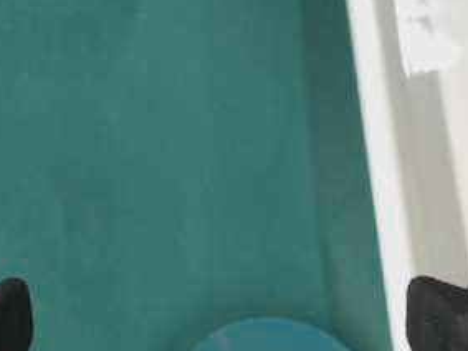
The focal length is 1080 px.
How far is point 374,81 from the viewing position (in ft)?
1.214

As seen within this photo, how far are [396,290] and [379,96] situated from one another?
69mm

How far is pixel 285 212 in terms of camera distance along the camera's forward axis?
390 mm

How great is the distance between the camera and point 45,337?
1.190ft

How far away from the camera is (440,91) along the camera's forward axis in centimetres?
41.6

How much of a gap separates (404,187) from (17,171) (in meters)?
0.138

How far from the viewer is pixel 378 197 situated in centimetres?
35.4

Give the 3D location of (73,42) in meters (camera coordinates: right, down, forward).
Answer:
(-0.061, -0.050, 0.415)

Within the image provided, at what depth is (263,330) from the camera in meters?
0.353

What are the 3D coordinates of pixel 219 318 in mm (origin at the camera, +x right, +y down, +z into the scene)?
(-5, 50, 370)

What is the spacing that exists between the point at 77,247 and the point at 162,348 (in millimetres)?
48

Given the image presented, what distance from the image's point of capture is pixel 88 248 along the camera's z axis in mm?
378

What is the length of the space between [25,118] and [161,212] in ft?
0.204

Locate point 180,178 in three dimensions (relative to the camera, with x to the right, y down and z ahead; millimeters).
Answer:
(-19, 1, 393)

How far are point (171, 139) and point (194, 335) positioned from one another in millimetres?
76

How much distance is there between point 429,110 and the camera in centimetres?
41.2

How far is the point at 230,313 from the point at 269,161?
0.201ft

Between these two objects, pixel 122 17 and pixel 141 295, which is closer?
pixel 141 295

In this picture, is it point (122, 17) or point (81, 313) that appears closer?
point (81, 313)

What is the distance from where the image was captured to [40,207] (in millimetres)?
384
